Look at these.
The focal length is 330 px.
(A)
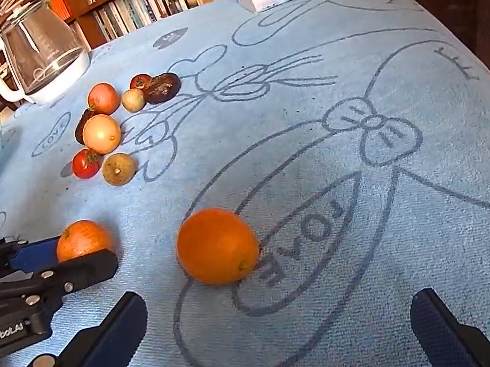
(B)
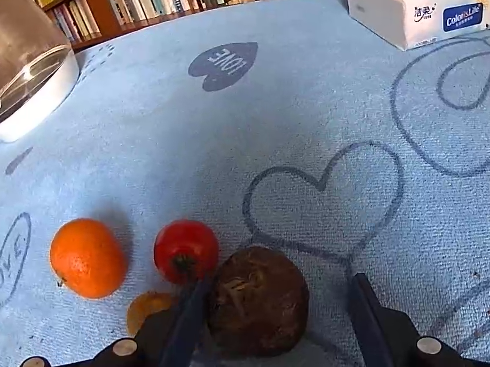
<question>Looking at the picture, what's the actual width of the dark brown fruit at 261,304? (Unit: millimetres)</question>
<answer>36</answer>
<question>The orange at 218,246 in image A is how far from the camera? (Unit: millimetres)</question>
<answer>143</answer>
